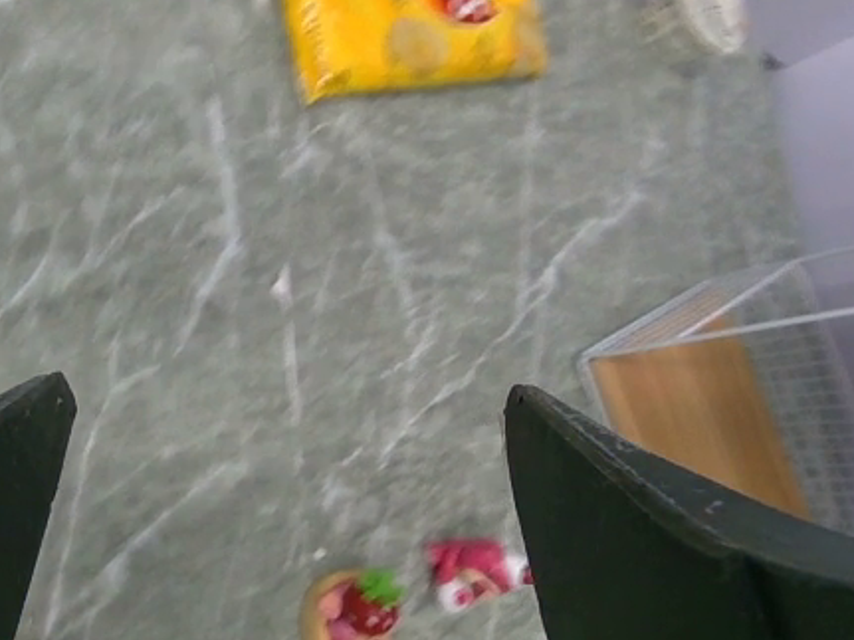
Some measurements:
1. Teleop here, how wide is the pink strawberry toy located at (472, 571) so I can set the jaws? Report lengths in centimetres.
3
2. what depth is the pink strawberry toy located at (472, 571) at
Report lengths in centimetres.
46
